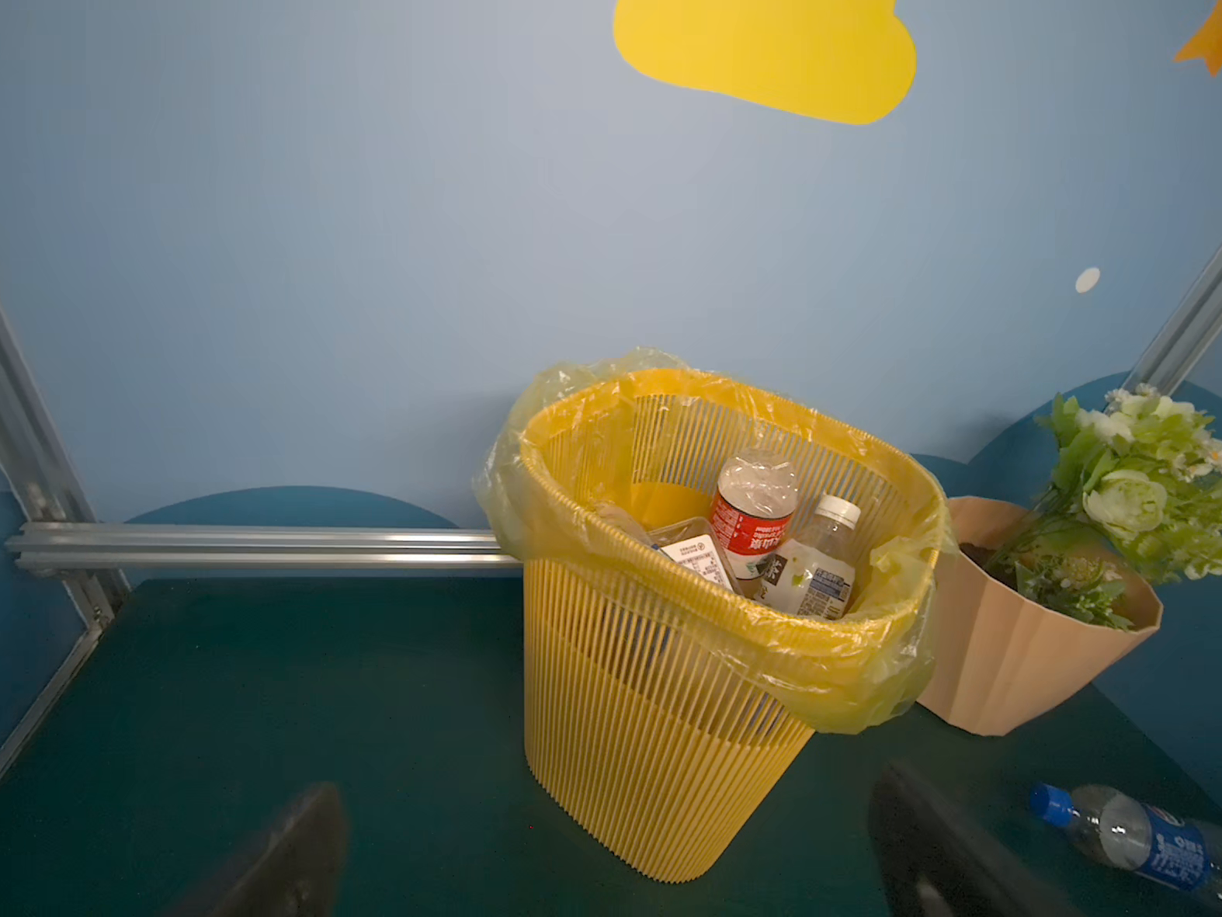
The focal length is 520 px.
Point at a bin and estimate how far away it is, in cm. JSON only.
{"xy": [682, 689], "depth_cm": 28.2}
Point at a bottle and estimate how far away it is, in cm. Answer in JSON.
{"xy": [1185, 853], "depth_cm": 43.7}
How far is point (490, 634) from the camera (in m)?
0.570
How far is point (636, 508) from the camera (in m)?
0.471
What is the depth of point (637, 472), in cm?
45.2
